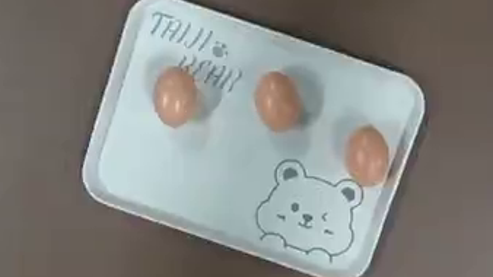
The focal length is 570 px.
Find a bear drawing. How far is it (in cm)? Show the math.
Pixel: (308, 210)
Edges: (269, 196), (350, 223)
Apparent span = √((350 - 269)² + (223 - 196)²) = 85 px
Physical span ≈ 8.8 cm
Distance from the camera = focal length · physical span / apparent span = 570 · 8.8 / 85 = 59.0 cm
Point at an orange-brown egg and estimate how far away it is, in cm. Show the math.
Pixel: (175, 89)
Edges: (175, 67), (175, 126)
Apparent span = 126 - 67 = 59 px
Physical span ≈ 5.7 cm
Distance from the camera = focal length · physical span / apparent span = 570 · 5.7 / 59 = 55.1 cm
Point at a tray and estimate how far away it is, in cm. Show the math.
Pixel: (213, 178)
Edges: (106, 89), (396, 188)
Apparent span = √((396 - 106)² + (188 - 89)²) = 306 px
Physical span ≈ 31.3 cm
Distance from the camera = focal length · physical span / apparent span = 570 · 31.3 / 306 = 58.3 cm
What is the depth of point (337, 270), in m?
0.582
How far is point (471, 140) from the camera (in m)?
0.568
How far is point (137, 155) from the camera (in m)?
0.584
